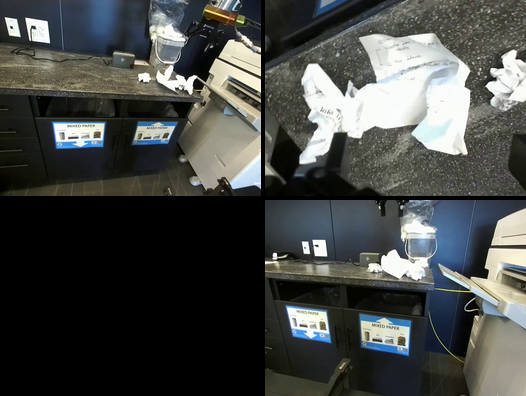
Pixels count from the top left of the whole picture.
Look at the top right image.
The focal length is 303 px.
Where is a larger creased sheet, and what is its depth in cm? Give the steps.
Position in the image: (396, 103)
Opposite edges: (360, 89), (469, 95)
Apparent span = √((469 − 360)² + (95 − 89)²) = 109 px
Actual span ≈ 13.5 cm
Depth = focal length × actual span ÷ apparent span = 303 × 13.5 ÷ 109 = 37.5 cm
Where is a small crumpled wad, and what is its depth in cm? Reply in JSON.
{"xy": [516, 82], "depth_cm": 42.9}
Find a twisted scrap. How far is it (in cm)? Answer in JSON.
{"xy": [328, 109], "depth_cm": 37.4}
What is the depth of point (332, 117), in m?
0.370
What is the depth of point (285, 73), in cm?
41.0
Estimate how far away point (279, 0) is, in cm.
119.9
